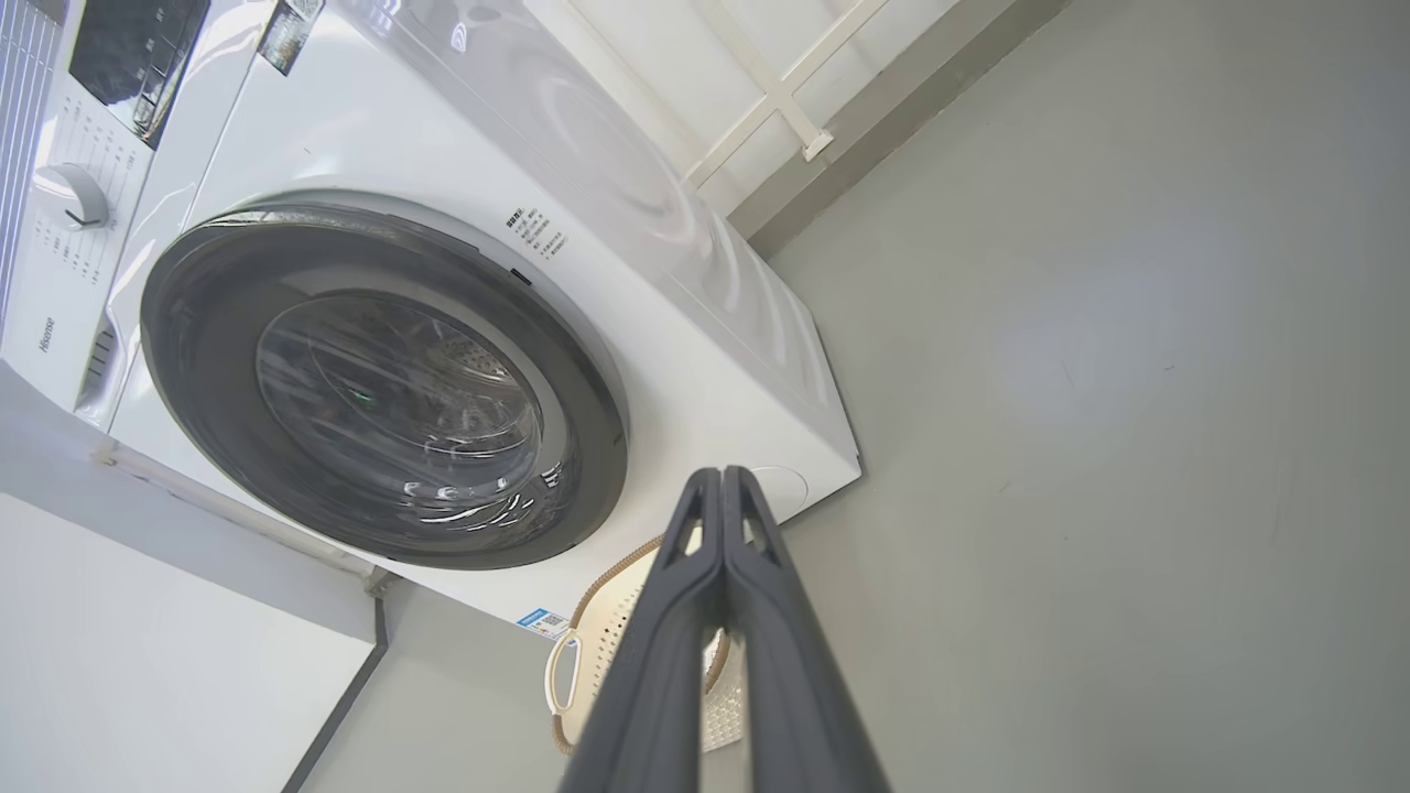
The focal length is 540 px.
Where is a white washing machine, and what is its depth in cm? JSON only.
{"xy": [389, 295], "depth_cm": 44.9}
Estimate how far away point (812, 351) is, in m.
0.74
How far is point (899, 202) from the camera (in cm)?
96.6
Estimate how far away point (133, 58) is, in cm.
34.7
